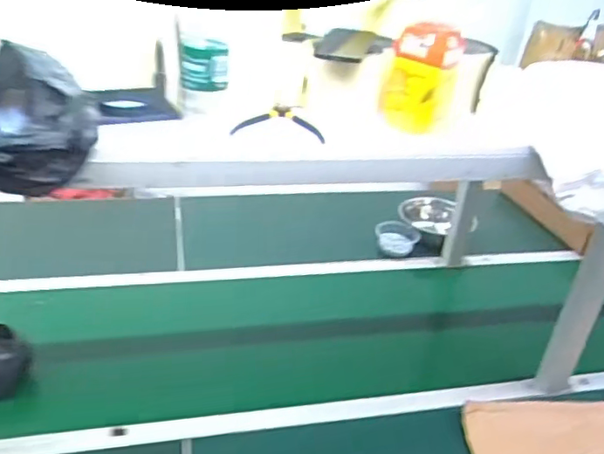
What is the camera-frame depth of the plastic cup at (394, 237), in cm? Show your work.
Edge pixels: (375, 237), (420, 237)
Physical size across the line of sight ≈ 11.4 cm
Apparent size = 420 - 375 = 45 px
Focal length ≈ 560 px
Depth = focal length * physical size / apparent size = 560 * 11.4 / 45 = 141.9 cm
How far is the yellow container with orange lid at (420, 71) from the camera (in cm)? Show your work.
Edge pixels: (438, 22), (405, 132)
Physical size across the line of sight ≈ 16.8 cm
Apparent size = sqrt((438 - 405)^2 + (132 - 22)^2) = 115 px
Depth = focal length * physical size / apparent size = 560 * 16.8 / 115 = 81.8 cm
